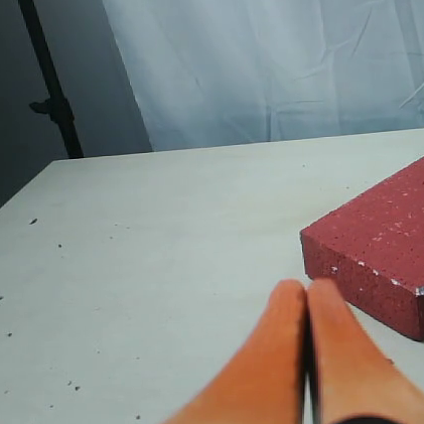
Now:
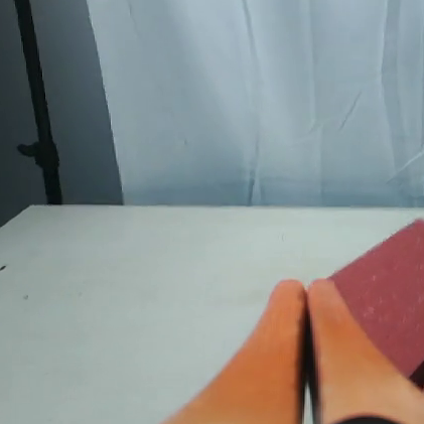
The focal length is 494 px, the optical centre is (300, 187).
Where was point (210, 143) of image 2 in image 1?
[222, 81]
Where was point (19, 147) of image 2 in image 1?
[31, 105]
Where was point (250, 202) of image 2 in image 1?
[269, 138]
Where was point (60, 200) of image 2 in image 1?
[81, 153]
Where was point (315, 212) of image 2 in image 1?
[335, 140]
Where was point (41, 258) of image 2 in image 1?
[71, 209]
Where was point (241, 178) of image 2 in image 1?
[257, 114]
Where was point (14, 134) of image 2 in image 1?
[25, 92]
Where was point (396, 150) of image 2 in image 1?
[413, 68]
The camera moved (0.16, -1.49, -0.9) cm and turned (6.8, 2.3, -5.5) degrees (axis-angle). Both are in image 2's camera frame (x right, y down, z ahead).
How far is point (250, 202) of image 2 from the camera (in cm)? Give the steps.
Match in image 1: (269, 138)
Lens distortion: small
Corrected for the turn = (269, 138) rotated by (-6.8, -2.3, 5.5) degrees = (251, 193)
Shift in y = 193 - 202 = -9 px, too small to triangulate
Estimated depth ≈ 77.4 cm
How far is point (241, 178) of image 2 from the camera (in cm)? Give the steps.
Match in image 1: (257, 114)
Lens distortion: small
Corrected for the turn = (257, 114) rotated by (-6.8, -2.3, 5.5) degrees = (242, 168)
Shift in y = 168 - 178 = -10 px
Pixels from centre = 168 - 187 = -19 px
Depth = (focal length * move down - pixels from centre * move ahead) / shift = (494 * (-1.49) - (-19) * (-0.9)) / (-10) = (-736.06 - 17.1) / (-10) = -753.16 / (-10) = 75.3 cm
